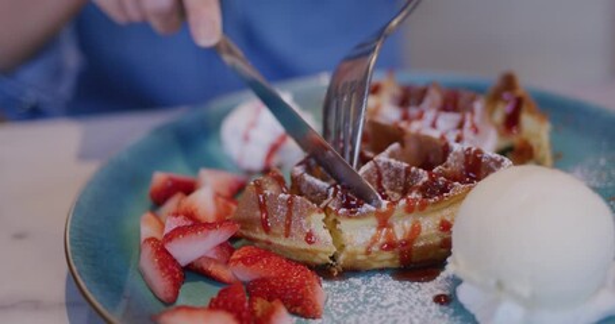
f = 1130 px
<question>what is distance of the belgian waffle at <402, 173> to the camera</question>
<answer>21.5 inches</answer>
<question>how far is the strawberry slice at <198, 239> from the scoop of ice cream at <260, 138> in real life</question>
<answer>5.8 inches</answer>
<question>Of the scoop of ice cream at <260, 138> and the metal knife, which lies nearer to the camera?</question>
<answer>the metal knife</answer>
<question>Checking: how far is the strawberry slice at <198, 239> from my camera right now?</question>
<answer>20.3 inches</answer>
<question>Find the distance between the spot at <334, 41> and the camera.</question>
<answer>31.9 inches</answer>
<question>Camera distance of the spot at <207, 73>?</question>
<answer>32.0 inches</answer>
<question>Work out how far the spot at <284, 231> is from the camera's viewpoint.</question>
<answer>20.9 inches</answer>
<question>Say the depth of the spot at <508, 212>.</question>
<answer>18.6 inches</answer>
